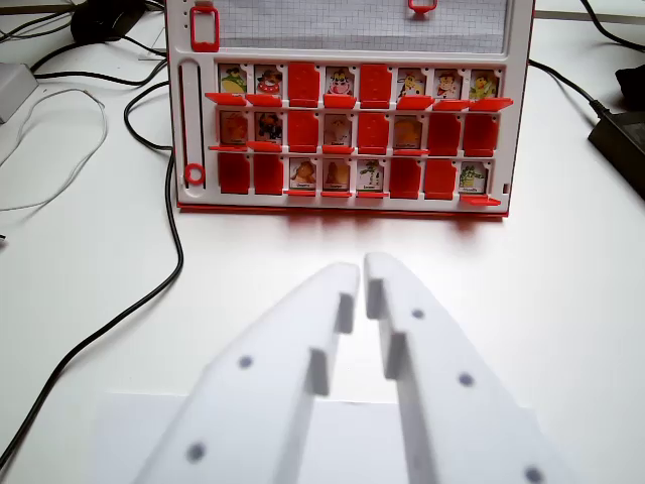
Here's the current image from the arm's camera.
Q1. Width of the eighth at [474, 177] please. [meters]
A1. Around 0.024 m across.

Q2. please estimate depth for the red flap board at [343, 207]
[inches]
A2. Approximately 12.9 in.

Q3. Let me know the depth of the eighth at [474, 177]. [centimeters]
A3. Maybe 32.4 cm.

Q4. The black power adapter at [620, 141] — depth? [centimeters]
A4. About 35.8 cm from the camera.

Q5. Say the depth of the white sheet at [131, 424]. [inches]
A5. Depth: 9.0 in.

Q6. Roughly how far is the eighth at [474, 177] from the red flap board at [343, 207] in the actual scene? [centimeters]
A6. I get 12.4 cm.

